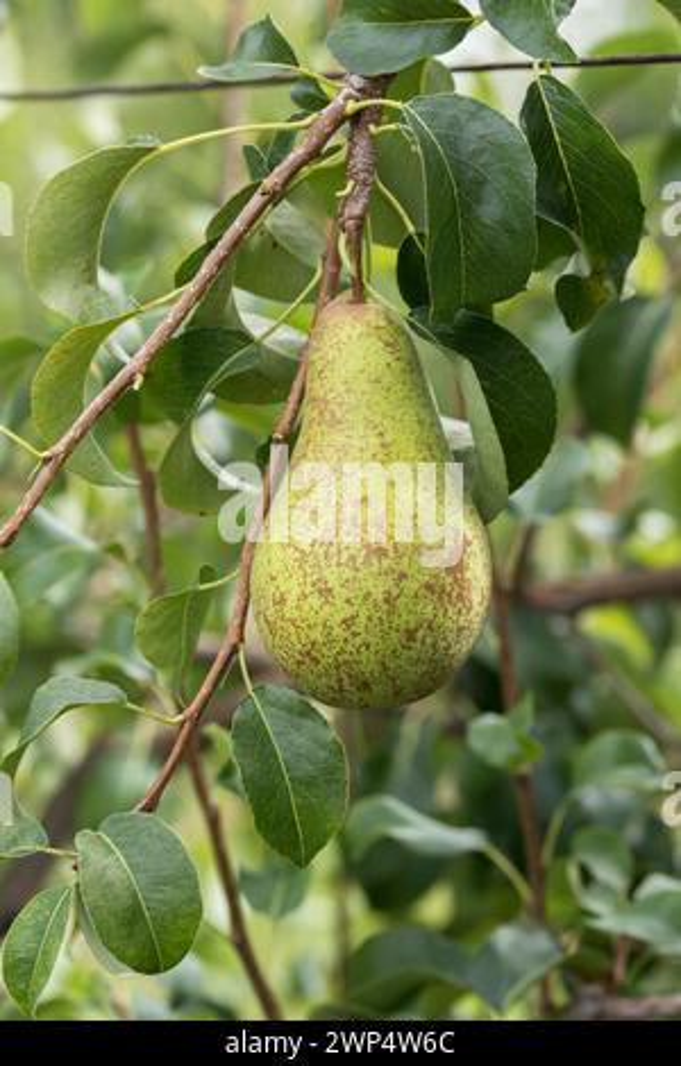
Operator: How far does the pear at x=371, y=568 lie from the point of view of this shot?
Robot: ~73.2 cm
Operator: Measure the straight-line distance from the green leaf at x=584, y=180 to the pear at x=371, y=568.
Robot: ~13.6 cm
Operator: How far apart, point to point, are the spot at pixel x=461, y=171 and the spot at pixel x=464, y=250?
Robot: ~2.2 cm
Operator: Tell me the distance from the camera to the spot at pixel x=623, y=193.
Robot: ~77.9 cm
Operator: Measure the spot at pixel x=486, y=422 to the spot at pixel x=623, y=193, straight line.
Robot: ~7.9 cm
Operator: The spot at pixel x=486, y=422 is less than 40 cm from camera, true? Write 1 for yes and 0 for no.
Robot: 0
